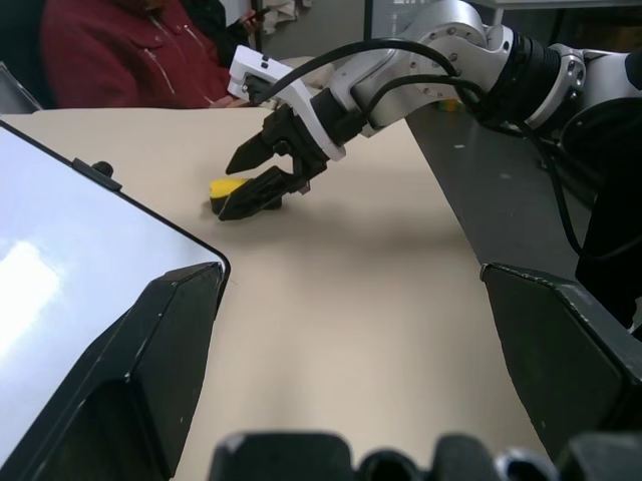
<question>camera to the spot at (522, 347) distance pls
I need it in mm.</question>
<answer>84 millimetres</answer>
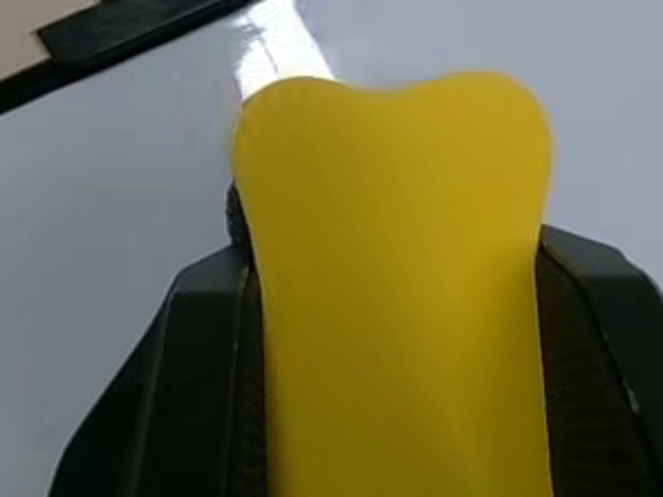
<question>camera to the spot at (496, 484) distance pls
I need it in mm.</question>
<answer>84 millimetres</answer>
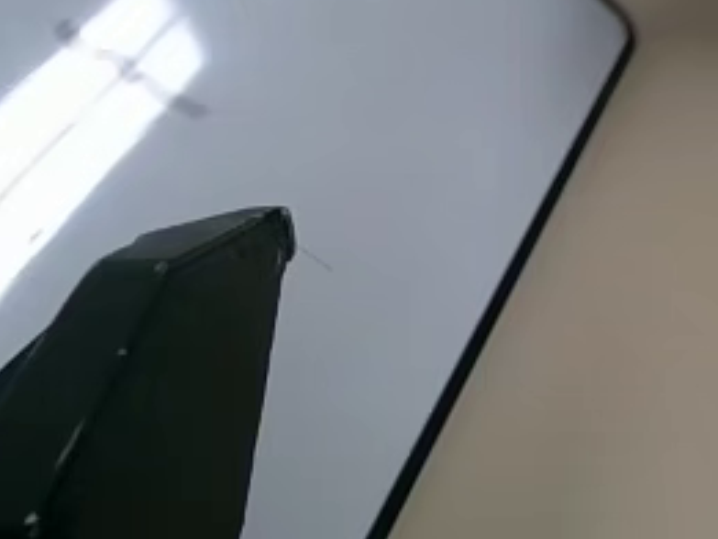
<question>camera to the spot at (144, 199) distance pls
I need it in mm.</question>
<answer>266 millimetres</answer>
